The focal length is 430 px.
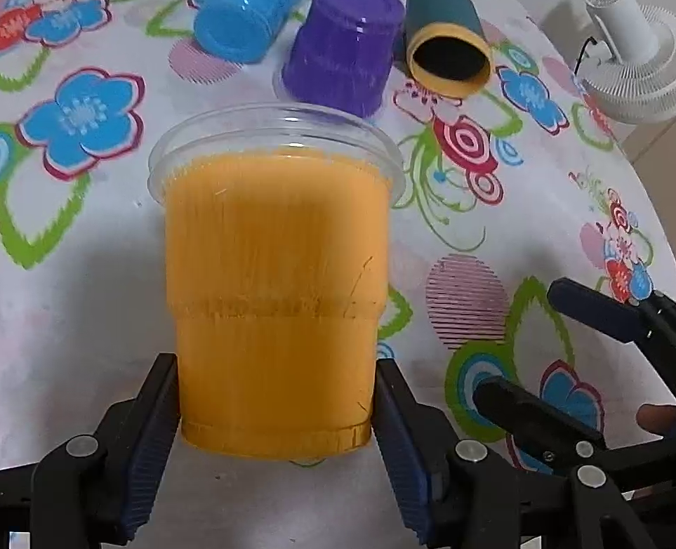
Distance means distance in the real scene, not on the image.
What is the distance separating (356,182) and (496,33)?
16.43 inches

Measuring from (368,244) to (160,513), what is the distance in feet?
0.472

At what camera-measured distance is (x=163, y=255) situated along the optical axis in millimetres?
199

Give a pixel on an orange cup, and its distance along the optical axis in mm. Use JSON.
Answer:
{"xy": [276, 296], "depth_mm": 93}

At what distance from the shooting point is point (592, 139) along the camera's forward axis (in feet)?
1.184

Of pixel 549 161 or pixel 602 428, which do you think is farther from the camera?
pixel 549 161

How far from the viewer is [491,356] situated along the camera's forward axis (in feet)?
0.747

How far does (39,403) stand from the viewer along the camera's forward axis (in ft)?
0.502

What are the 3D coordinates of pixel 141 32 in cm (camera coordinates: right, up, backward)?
(-14.1, 18.1, -26.0)

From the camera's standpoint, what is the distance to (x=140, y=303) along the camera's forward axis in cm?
18.6

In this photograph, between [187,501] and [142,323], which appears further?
[142,323]

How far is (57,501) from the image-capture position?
5.6 centimetres

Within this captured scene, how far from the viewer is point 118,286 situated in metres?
0.186

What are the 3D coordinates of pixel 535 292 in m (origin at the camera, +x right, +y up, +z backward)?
(0.127, -0.012, -0.256)

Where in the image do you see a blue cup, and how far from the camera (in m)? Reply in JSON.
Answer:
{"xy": [250, 1], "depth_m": 0.226}

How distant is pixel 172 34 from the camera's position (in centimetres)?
26.5

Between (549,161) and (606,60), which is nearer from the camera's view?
(549,161)

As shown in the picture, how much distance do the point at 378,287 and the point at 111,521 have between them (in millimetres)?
79

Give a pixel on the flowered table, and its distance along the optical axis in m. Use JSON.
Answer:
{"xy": [1, 352], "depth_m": 0.155}

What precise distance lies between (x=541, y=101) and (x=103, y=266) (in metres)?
0.389
